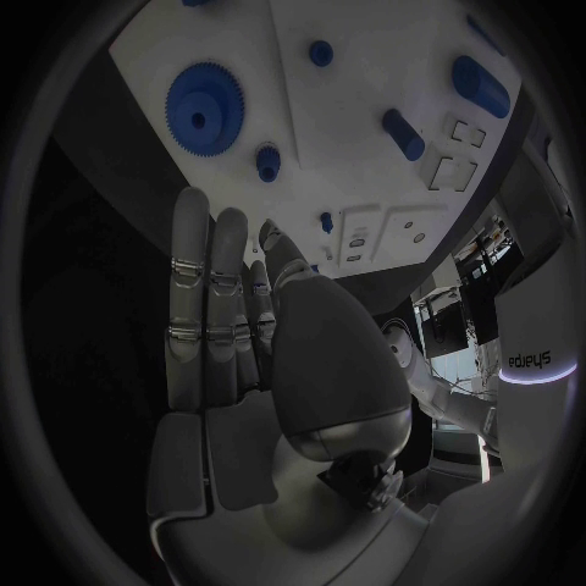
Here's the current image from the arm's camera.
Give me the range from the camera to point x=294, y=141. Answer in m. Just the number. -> 0.121
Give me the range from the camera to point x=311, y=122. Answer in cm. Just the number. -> 9.8
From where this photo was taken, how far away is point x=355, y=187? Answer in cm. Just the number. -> 16.4
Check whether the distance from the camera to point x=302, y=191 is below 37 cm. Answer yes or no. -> Yes.
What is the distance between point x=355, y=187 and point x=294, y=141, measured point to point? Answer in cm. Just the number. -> 8.4
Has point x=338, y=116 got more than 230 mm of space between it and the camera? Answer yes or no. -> No.
